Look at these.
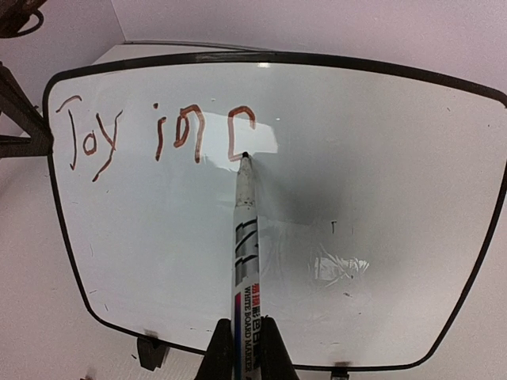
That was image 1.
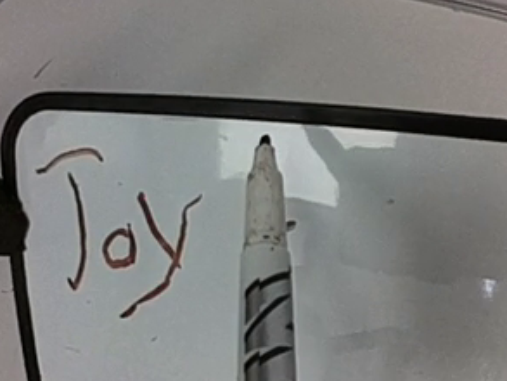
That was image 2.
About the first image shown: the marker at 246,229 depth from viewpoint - 10.6 centimeters
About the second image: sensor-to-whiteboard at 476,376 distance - 16.1 centimeters
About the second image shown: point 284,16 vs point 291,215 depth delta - 33.6 centimeters
